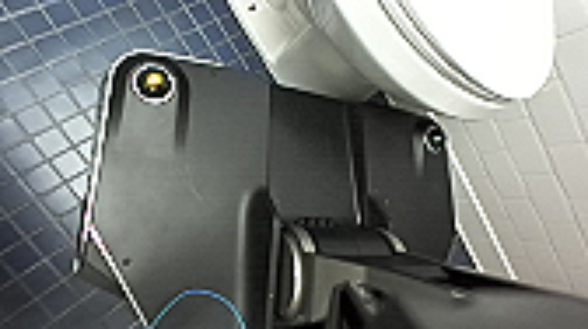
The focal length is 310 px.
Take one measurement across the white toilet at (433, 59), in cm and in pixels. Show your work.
Real size ≈ 56.8 cm
Endpoints: (264, 59), (551, 59)
Apparent size = 551 − 264 = 287 px
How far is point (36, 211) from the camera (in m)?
0.592
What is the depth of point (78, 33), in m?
0.641
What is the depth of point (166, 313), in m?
0.374
